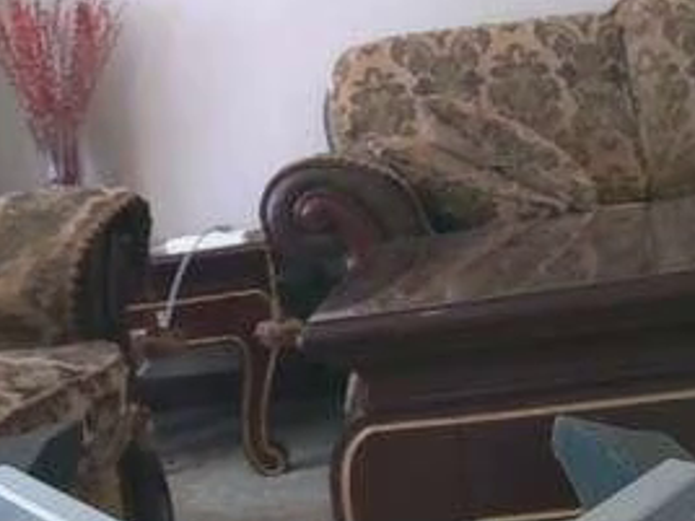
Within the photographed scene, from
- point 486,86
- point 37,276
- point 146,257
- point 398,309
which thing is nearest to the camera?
point 398,309

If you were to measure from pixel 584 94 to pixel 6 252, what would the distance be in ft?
5.061

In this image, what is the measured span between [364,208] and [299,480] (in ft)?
1.866

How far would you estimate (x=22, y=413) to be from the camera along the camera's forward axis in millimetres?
1057

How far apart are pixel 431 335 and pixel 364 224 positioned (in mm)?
1164

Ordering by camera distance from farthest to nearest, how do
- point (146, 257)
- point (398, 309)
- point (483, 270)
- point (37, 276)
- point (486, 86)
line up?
point (486, 86), point (146, 257), point (37, 276), point (483, 270), point (398, 309)

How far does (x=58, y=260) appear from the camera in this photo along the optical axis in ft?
4.681

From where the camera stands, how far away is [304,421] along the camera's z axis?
253.3 centimetres

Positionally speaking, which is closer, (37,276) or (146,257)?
(37,276)

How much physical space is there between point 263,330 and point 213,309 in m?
0.115

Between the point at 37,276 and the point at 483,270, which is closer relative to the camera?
the point at 483,270

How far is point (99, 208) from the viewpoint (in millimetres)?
1516

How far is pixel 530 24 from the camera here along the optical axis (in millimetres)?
2554

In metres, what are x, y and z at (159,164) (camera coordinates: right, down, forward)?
(-0.548, -0.278, 2.918)

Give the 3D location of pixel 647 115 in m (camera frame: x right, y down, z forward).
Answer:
(0.717, -0.353, 2.507)

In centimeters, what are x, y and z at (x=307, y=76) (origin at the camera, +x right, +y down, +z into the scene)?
(-11.8, -52.0, 285.9)

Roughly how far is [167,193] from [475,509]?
2.144 meters

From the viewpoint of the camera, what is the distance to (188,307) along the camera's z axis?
2103mm

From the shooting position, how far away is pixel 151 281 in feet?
6.847

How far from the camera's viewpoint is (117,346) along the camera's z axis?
1525 mm

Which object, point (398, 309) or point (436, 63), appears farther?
point (436, 63)

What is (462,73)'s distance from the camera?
2.541 metres

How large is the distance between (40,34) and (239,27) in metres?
0.556
